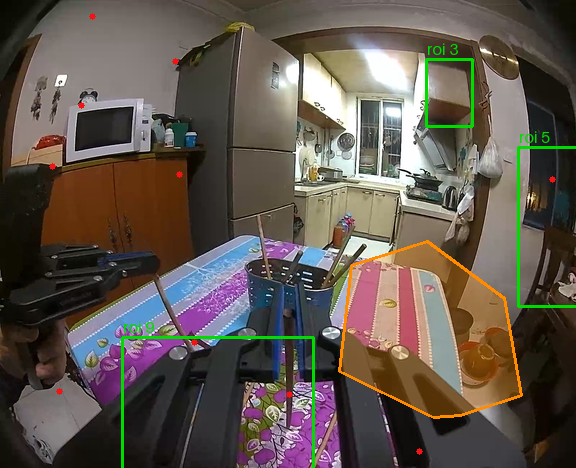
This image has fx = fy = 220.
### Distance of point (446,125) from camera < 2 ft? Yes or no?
no

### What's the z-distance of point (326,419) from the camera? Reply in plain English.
Point (326,419) has a depth from the camera of 0.7 ft.

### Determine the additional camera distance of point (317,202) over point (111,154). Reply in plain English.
Point (317,202) is more remote from the camera than point (111,154) by 4.9 ft.

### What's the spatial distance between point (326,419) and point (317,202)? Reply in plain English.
From point (326,419) to point (317,202) it is 6.6 ft.

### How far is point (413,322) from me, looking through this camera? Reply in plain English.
Measured from the camera, point (413,322) is 1.4 ft away.

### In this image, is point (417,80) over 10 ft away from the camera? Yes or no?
no

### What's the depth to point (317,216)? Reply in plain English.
The distance between the camera and point (317,216) comes out to 7.1 ft.

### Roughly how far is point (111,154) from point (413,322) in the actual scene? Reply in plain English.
The Euclidean distance from point (111,154) to point (413,322) measures 3.8 ft.

